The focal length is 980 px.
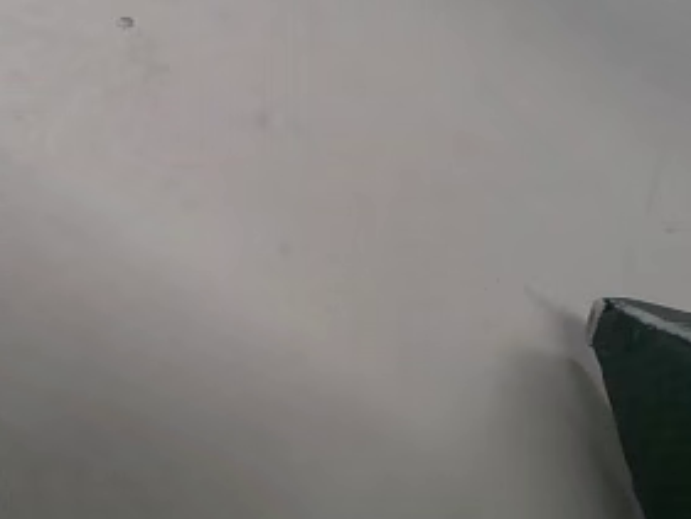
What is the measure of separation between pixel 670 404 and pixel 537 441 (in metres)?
0.018

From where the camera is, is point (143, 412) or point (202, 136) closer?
point (143, 412)

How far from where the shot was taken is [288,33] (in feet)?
0.449

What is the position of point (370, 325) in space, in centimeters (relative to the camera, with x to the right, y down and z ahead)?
(0.2, 0.7, 10.8)

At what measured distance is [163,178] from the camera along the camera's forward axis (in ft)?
0.396

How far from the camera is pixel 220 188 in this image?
12.1 centimetres

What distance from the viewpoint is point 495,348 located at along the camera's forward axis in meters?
0.112

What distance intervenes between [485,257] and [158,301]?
39 millimetres

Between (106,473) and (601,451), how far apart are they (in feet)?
0.167

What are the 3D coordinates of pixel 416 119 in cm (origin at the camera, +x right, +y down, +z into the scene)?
(0.9, -1.8, 12.9)

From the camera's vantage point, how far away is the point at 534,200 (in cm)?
12.3

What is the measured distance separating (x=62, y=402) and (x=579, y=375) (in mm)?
56

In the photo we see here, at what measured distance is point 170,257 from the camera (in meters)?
0.113

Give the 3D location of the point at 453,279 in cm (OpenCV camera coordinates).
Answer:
(1.2, 0.2, 11.5)

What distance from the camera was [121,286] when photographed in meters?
0.109

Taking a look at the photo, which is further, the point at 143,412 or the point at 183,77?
the point at 183,77

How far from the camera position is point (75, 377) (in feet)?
0.332

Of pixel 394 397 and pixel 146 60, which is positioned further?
pixel 146 60

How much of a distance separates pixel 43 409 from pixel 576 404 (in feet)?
0.186

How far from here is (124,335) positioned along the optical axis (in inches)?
4.15

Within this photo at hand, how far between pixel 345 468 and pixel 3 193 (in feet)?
0.178
